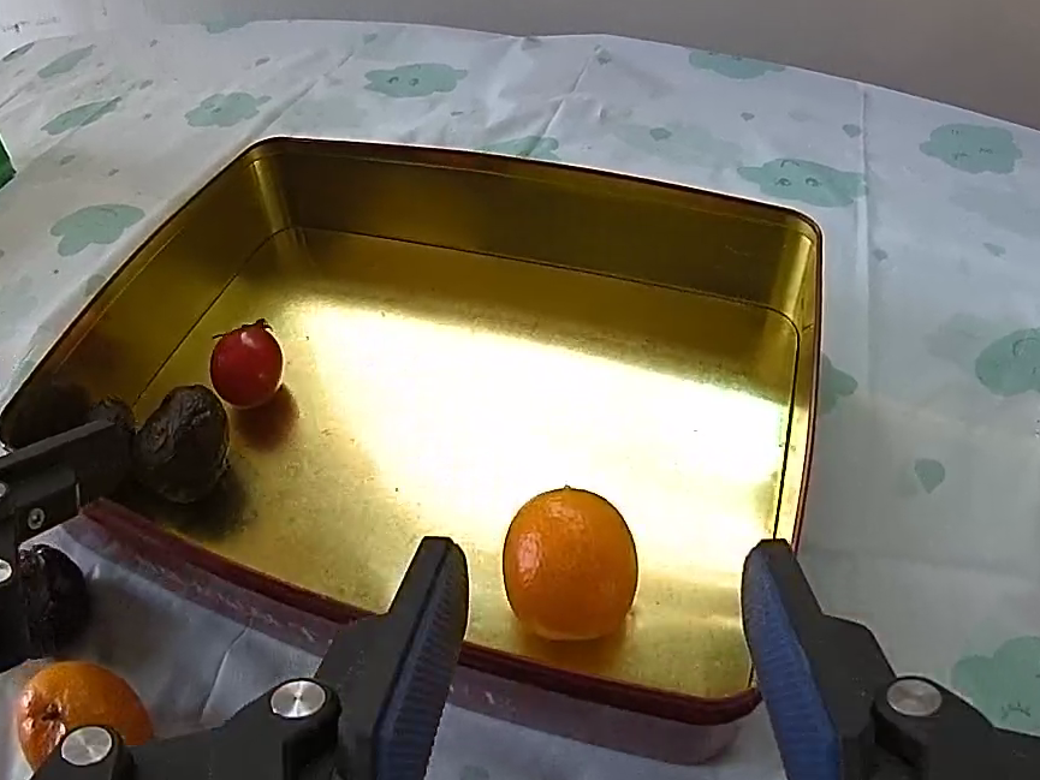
### If the red tomato at pixel x=243, y=369 were slid straight up to the top edge of the photo, would it still be in the left half?
yes

### To crop the orange at pixel x=570, y=570 out of the photo while keeping the red tomato at pixel x=243, y=369, which edge should you trim from: top or bottom?
bottom

### Sweeping the orange at pixel x=570, y=570 farther from the red tomato at pixel x=243, y=369: fingers go on which side of the orange at pixel x=570, y=570, right or left, in the camera view?
left

